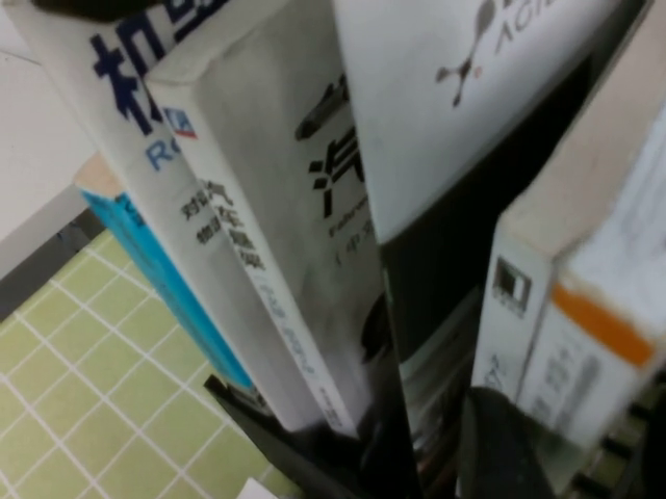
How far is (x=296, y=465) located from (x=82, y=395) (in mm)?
225

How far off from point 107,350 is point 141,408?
66mm

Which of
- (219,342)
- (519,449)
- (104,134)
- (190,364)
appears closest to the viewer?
(519,449)

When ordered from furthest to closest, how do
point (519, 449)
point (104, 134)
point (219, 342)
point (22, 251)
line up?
point (22, 251) > point (219, 342) > point (104, 134) > point (519, 449)

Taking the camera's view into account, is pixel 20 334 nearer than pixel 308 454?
No

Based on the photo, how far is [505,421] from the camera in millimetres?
97

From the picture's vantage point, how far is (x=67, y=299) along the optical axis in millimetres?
521

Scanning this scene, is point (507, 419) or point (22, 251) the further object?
point (22, 251)

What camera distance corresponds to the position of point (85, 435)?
425 millimetres

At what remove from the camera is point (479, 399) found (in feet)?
0.346

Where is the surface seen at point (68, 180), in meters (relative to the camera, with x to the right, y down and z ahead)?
(-0.262, -0.078, 0.646)

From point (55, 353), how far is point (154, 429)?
127 mm

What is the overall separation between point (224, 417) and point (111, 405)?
8.9cm

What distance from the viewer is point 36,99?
797 millimetres

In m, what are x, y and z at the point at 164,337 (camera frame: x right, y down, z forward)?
(-0.116, 0.059, 0.459)

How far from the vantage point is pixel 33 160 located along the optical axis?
69.6cm

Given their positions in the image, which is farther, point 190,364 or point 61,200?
point 61,200

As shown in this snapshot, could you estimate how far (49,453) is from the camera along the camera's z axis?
425mm

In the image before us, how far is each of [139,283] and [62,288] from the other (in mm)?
77

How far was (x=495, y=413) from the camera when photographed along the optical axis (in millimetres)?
100

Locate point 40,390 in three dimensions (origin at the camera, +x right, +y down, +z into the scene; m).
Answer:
(-0.209, 0.098, 0.466)

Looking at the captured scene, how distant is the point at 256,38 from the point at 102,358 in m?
0.394

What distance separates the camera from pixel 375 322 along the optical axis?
0.688 ft
